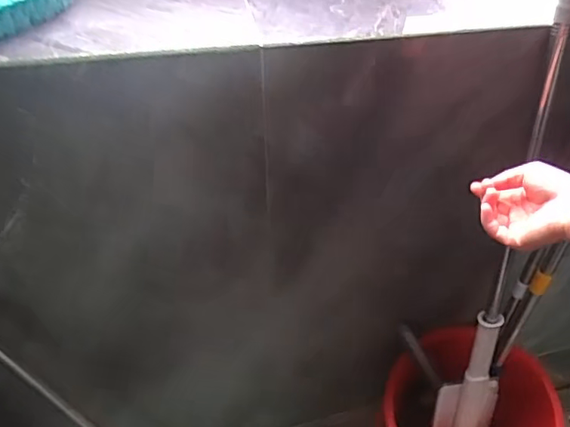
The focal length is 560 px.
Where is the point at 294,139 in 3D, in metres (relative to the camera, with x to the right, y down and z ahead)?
(0.013, -0.077, 0.592)

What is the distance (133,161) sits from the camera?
0.576 meters

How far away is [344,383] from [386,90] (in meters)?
0.732

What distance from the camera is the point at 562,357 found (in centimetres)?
136.8

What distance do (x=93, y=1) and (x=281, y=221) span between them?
308 mm

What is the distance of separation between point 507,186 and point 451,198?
0.256 m

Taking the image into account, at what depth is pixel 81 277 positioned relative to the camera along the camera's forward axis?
688 mm

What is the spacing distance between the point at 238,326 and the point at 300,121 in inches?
16.02

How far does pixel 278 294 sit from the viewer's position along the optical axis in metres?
0.841

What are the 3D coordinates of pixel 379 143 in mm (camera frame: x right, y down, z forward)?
(108, -79, 621)

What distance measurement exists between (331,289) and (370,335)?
18.6cm

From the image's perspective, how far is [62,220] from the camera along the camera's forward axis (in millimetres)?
617

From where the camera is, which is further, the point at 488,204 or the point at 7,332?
the point at 7,332

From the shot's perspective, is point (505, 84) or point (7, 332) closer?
point (505, 84)

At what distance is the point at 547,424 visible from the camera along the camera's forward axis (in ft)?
3.448

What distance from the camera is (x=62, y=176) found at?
0.573 metres

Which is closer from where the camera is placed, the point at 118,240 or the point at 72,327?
the point at 118,240

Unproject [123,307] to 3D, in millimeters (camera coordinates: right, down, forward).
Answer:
(-196, 118, 747)

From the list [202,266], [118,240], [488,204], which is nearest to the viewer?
[488,204]

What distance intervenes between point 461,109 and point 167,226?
35.9cm

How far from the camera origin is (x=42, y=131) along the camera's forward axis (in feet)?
1.732

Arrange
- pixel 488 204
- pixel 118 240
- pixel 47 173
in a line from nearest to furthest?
pixel 488 204 < pixel 47 173 < pixel 118 240

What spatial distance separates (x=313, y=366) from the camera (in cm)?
105.1
